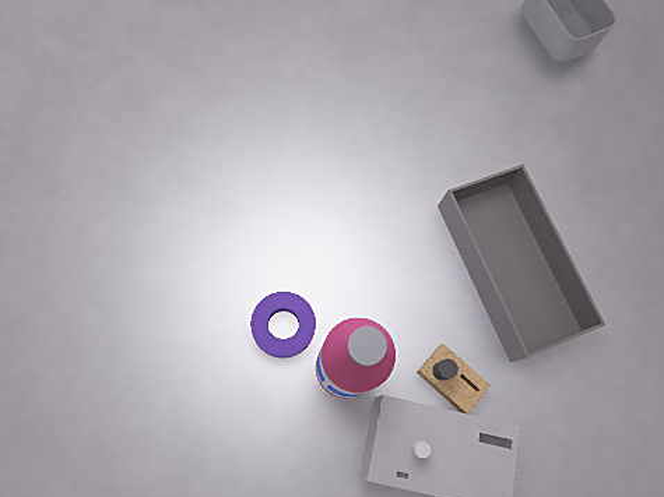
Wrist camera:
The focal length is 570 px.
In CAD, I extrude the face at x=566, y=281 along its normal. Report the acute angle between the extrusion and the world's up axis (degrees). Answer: 90
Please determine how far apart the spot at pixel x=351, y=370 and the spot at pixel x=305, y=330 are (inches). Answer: 5.3
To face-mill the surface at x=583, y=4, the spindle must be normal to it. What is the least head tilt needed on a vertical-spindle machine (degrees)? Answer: 89
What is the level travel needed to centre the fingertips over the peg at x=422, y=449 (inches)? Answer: 4.4
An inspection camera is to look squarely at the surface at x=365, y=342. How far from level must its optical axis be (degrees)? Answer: 90
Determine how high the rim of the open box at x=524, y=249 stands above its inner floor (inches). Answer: 1.7
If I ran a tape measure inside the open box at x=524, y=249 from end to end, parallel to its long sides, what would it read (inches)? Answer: 7.3
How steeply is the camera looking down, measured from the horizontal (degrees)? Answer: 72
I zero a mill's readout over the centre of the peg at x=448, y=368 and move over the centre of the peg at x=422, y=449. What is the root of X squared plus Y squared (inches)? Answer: 3.3
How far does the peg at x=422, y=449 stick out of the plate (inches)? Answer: 0.7
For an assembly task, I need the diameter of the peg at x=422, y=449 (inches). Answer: 0.6
